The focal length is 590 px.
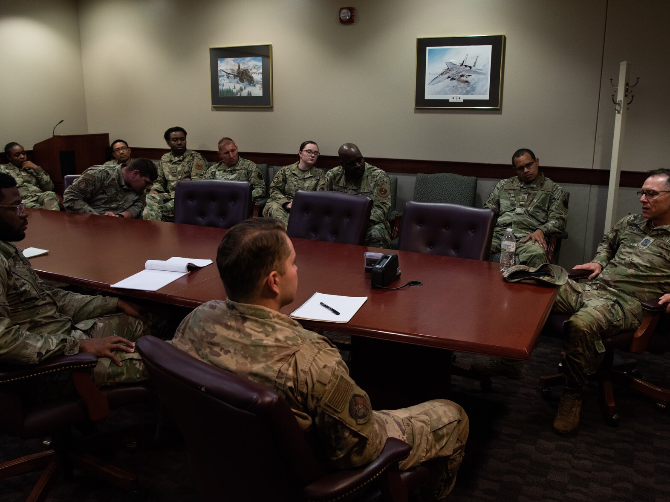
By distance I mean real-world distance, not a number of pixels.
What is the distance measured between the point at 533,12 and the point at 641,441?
3.42 metres

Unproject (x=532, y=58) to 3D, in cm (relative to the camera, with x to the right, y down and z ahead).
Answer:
(159, -155, 473)

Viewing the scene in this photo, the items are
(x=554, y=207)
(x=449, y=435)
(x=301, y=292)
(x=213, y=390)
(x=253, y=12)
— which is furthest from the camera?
(x=253, y=12)

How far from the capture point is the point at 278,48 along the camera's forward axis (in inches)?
228

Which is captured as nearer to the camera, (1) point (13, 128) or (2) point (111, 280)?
(2) point (111, 280)

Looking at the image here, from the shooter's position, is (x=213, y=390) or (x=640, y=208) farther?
(x=640, y=208)

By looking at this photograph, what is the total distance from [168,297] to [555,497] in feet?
5.52

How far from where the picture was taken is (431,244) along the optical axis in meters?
3.24

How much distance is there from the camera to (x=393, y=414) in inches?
68.3

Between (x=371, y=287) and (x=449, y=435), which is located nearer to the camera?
(x=449, y=435)

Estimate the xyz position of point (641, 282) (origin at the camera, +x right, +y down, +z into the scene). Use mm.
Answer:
(1518, 154, 2888)

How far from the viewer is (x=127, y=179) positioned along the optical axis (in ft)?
15.0

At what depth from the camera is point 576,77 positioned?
4.60m

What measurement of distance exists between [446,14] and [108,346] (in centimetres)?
403

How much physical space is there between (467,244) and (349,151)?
5.77 feet

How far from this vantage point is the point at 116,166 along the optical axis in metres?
4.80

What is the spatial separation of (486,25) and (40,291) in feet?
13.1

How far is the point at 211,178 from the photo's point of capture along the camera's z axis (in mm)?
5713

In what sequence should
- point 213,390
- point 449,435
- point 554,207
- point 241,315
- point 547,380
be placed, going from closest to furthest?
point 213,390 < point 241,315 < point 449,435 < point 547,380 < point 554,207

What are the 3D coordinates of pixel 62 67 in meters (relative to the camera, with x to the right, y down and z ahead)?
(-3.06, -2.07, 6.85)

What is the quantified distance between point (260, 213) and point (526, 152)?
7.67 feet

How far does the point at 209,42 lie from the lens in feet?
20.2

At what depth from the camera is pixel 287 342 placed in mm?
1405
